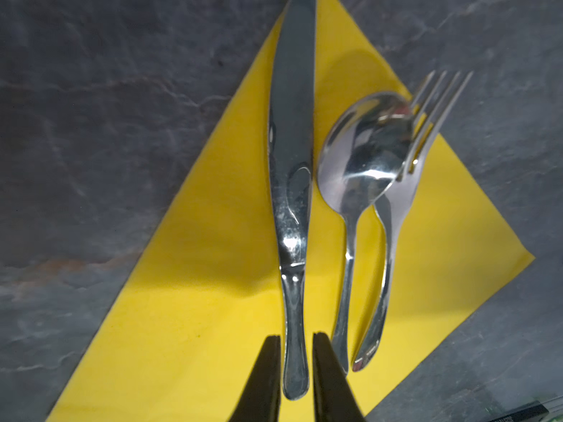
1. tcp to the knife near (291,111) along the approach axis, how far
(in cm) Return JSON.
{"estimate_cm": 2.4}
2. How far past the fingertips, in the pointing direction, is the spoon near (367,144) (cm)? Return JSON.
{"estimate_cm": 1.8}
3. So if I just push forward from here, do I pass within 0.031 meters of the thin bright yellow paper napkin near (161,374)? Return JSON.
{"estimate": false}
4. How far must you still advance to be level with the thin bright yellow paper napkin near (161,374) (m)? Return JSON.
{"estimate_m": 0.012}
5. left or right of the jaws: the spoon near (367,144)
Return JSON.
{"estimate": "right"}
